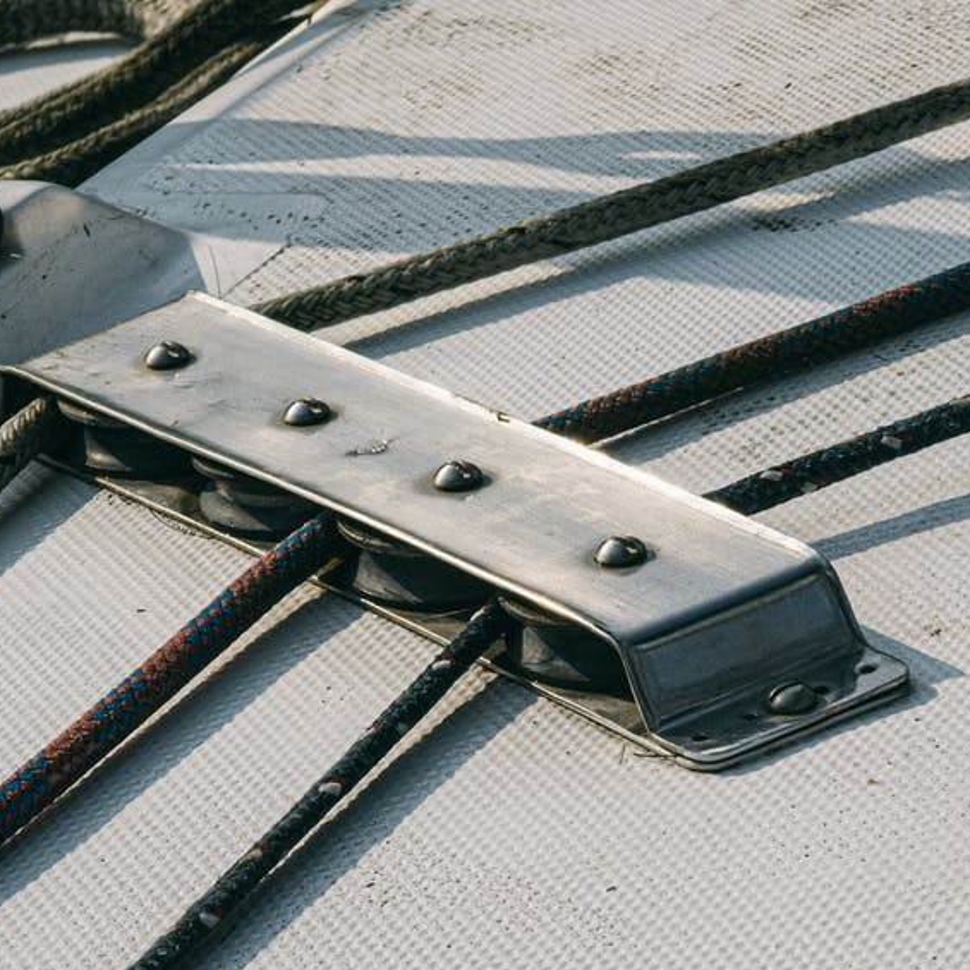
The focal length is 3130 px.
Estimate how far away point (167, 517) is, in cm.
75.3
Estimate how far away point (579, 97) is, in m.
0.912
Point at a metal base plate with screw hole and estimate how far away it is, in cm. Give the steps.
Pixel: (488, 519)
Endpoints: (2, 369), (900, 691)
Apparent span = √((900 − 2)² + (691 − 369)²) = 954 px
Actual span ≈ 21.0 cm
Depth = focal length × actual span / apparent span = 3130 × 21.0 / 954 = 68.9 cm
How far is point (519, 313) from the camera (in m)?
0.812
